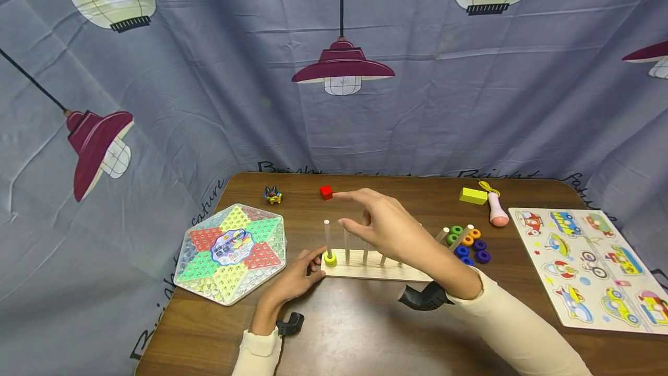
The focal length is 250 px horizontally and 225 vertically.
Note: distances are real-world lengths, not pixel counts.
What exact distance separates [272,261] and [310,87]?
1.456 ft

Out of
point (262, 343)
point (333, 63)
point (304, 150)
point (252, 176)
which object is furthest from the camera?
point (252, 176)

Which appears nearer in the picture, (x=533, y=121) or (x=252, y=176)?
(x=533, y=121)

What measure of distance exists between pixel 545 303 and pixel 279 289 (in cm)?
53.6

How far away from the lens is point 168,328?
19.83 inches

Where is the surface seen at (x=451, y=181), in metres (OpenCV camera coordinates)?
(0.366, -0.022, 0.729)

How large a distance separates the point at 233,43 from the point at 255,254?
0.500 meters

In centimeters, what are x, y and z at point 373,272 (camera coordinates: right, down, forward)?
(10.2, 21.1, 55.2)

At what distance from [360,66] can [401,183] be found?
1.299 feet

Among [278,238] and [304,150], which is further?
[304,150]

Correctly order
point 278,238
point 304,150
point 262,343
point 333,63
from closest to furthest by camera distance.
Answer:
1. point 262,343
2. point 333,63
3. point 278,238
4. point 304,150

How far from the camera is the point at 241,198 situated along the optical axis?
0.731 meters

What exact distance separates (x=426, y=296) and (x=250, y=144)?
60.1 cm

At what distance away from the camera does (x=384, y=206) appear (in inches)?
12.28

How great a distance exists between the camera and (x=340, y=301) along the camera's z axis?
1.723 ft

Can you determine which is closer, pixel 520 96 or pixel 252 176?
pixel 520 96

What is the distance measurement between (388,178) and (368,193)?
1.436 feet

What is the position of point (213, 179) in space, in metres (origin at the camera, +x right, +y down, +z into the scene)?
(-0.349, -0.031, 0.742)

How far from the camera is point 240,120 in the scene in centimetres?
62.5

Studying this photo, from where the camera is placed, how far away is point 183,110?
572 mm

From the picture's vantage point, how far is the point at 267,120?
614 millimetres

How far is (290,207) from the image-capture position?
2.316 feet

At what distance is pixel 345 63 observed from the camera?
0.477 m
